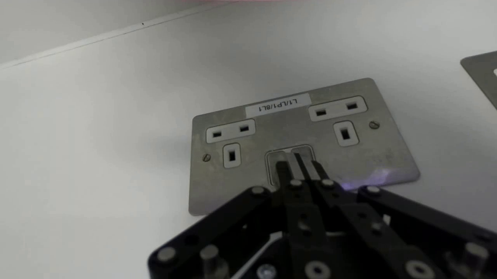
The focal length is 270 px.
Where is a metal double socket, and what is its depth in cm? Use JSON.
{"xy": [279, 133], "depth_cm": 19.4}
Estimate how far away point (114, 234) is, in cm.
18.5
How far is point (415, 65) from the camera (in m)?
0.199
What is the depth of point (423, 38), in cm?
21.1
